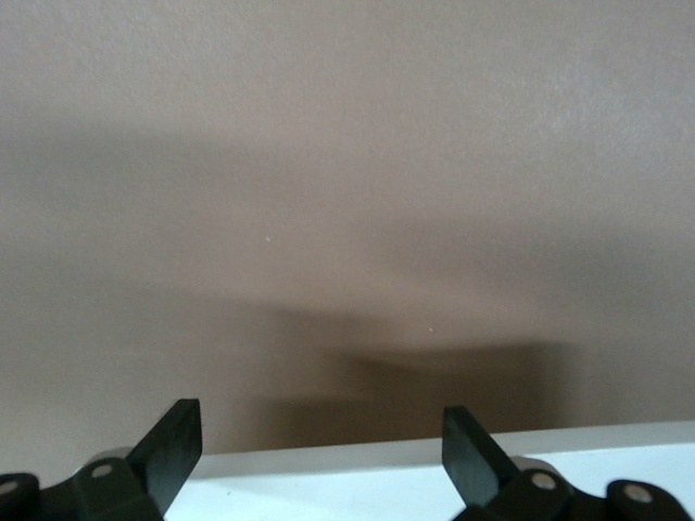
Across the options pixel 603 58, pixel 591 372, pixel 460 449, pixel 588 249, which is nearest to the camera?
pixel 460 449

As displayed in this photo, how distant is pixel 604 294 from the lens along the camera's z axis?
218mm

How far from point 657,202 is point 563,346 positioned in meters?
0.086

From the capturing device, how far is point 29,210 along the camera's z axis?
0.207m

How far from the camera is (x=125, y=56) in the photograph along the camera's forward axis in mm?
186

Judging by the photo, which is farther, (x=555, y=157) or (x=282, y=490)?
(x=555, y=157)

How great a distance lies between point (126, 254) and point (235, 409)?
0.104m

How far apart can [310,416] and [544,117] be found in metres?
0.197

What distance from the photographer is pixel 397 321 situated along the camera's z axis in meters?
0.223

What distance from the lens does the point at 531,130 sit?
193 millimetres

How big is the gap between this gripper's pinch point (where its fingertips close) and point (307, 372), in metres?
0.070

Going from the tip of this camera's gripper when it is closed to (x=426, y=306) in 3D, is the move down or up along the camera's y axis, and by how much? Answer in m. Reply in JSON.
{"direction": "up", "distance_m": 0.041}

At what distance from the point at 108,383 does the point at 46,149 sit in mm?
128

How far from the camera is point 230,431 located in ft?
0.804

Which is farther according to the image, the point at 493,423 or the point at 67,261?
the point at 493,423

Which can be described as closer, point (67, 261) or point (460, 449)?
point (460, 449)

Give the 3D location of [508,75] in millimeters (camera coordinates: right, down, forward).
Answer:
(70, -85, 186)

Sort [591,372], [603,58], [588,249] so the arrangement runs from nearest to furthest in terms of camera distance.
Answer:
1. [603,58]
2. [588,249]
3. [591,372]

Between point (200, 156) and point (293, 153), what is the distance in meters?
0.044

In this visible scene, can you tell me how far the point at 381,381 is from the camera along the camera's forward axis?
0.234 meters

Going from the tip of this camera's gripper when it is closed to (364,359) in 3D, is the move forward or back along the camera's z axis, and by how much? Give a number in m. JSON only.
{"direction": "forward", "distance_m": 0.066}

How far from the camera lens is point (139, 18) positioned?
181 millimetres

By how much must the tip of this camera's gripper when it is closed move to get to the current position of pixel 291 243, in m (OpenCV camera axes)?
(-0.019, -0.073, 0.046)

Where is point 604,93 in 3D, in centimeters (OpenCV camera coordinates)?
(11.4, -7.7, 18.8)

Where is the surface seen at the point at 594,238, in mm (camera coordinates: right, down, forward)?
(122, -13, 209)

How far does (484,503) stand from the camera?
0.086 m

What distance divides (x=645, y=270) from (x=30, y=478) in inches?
10.20
